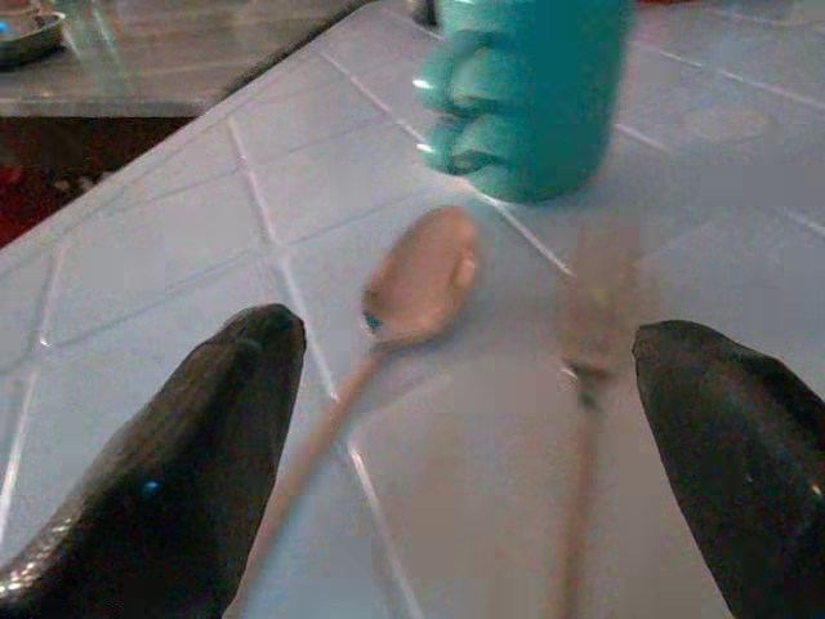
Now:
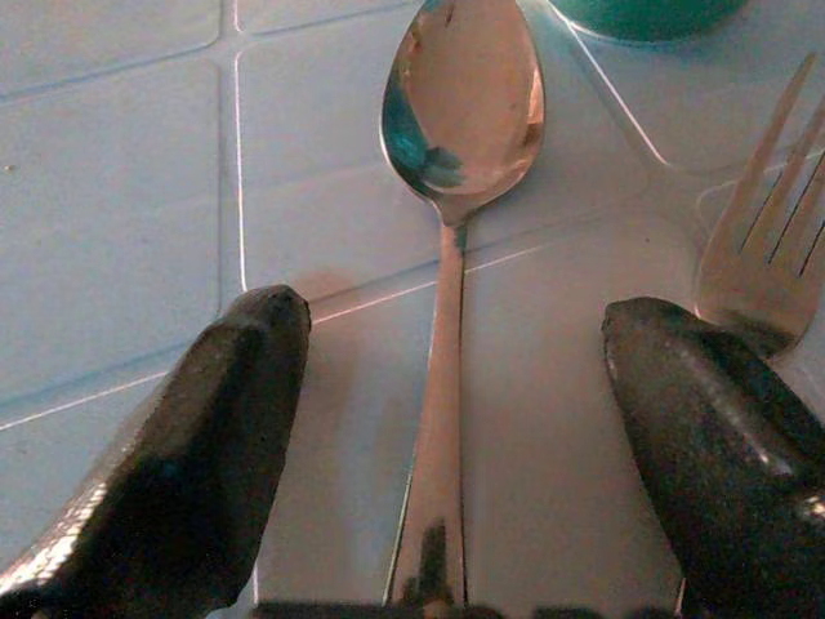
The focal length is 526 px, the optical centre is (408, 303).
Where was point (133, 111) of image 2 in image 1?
[221, 307]
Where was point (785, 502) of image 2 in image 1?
on the gripper
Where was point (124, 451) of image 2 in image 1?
on the gripper
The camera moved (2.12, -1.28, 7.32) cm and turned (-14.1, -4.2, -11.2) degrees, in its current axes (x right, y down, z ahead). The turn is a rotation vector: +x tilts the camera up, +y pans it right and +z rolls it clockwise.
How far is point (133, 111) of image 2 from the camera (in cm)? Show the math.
Same point in image 1: (221, 307)
Lens distortion: small
Without the rotation = (221, 307) rotated by (14.1, 4.2, 11.2) degrees = (273, 144)
Parallax in x = 273 - 133 = 140 px
Pixels from centre = 273 - 408 = -135 px
Depth = (focal length * move right - pixels from centre * move ahead) / parallax = (526 * 2.12 - (-135) * 7.32) / 140 = (1115.12 - (-988.2)) / 140 = 2103.32 / 140 = 15.0 cm
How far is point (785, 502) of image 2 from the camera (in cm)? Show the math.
Same point in image 1: it moves with the camera, so can't triangulate
Depth: about 5.7 cm
